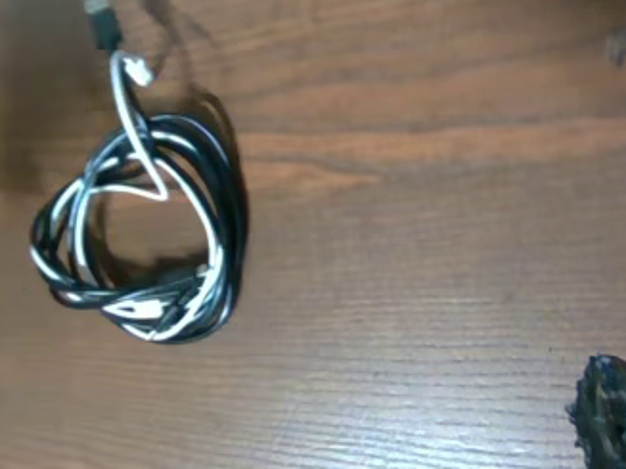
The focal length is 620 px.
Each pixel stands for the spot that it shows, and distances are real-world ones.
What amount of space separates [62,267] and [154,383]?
0.273 ft

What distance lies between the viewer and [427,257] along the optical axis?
28.5 centimetres

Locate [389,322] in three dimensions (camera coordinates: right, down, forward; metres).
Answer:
(0.034, 0.040, 0.290)

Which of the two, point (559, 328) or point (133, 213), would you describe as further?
point (133, 213)

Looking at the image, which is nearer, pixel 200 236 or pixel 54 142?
pixel 200 236

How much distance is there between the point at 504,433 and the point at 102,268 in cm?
23.1

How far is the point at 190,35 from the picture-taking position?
343 millimetres

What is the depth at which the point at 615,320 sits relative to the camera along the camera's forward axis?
255 mm

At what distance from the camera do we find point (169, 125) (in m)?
0.321

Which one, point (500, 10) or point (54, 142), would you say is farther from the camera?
point (54, 142)

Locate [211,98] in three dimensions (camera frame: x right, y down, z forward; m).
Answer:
(-0.056, -0.075, 0.335)

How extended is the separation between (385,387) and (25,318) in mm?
234

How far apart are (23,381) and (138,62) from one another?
0.212 meters

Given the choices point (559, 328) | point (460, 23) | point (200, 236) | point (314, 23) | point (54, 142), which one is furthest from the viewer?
point (54, 142)

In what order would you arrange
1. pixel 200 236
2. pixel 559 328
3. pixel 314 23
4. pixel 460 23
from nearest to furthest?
1. pixel 559 328
2. pixel 460 23
3. pixel 314 23
4. pixel 200 236

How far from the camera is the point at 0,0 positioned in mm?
408

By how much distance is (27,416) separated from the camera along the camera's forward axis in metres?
0.377

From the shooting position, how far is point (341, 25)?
1.006ft

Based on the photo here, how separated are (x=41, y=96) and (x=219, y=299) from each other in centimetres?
19.2

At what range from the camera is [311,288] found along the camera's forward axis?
30.7 centimetres

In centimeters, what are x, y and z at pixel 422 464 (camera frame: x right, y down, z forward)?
(4.7, 10.1, 28.2)

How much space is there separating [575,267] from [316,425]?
13.7 cm

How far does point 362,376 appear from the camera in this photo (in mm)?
294
